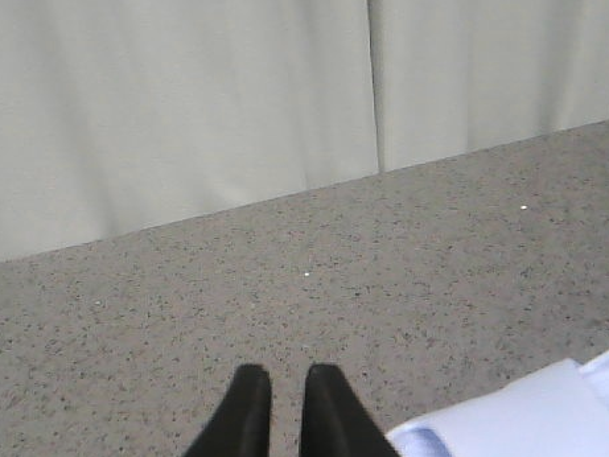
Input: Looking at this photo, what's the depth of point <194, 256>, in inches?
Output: The camera sees point <194, 256> at a depth of 20.3 in.
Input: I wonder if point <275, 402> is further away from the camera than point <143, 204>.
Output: no
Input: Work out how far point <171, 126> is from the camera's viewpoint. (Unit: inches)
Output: Along the camera's viewing axis, point <171, 126> is 20.7 in out.
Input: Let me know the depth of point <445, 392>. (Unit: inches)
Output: Relative to the camera, point <445, 392> sits at a depth of 15.1 in.
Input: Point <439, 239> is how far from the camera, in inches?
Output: Point <439, 239> is at a depth of 20.2 in.
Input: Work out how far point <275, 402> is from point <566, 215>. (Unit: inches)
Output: The straight-line distance between point <275, 402> and point <566, 215> is 11.4 in.
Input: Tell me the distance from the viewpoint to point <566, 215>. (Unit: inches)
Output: Looking through the camera, point <566, 215> is about 20.8 in away.
